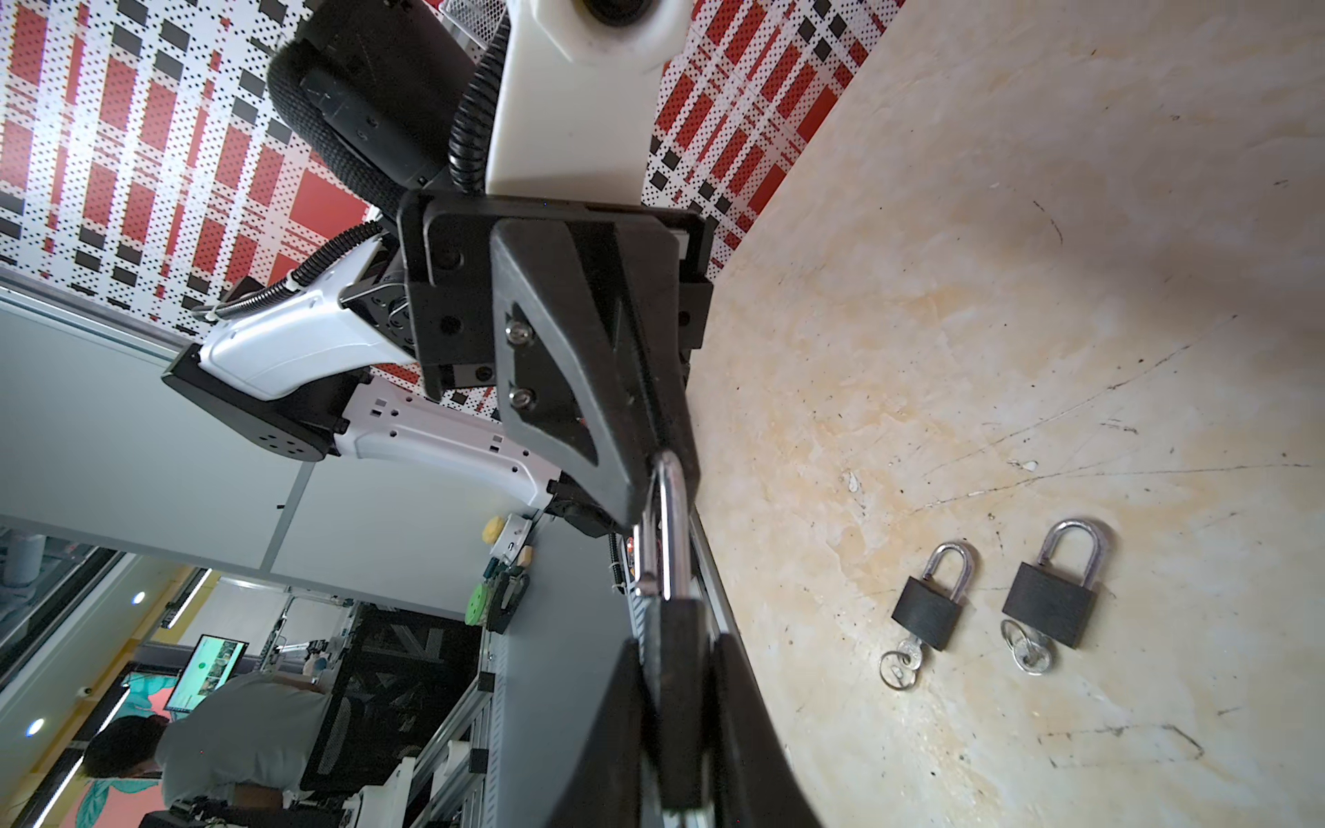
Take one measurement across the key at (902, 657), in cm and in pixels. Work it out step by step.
Physical span ≈ 3.3 cm
Edge pixels: (891, 688), (910, 636)
Span in pixels = √((910 − 891)² + (688 − 636)²) = 55 px
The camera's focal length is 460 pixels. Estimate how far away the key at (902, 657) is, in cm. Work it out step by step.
Depth = focal length × physical span / span in pixels = 460 × 3.3 / 55 = 27.6 cm
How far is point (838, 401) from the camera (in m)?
0.414
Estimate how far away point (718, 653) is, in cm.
8.3
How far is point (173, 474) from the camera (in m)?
0.728
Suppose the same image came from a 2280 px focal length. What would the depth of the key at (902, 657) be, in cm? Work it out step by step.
Depth = focal length × physical span / span in pixels = 2280 × 3.3 / 55 = 136.8 cm
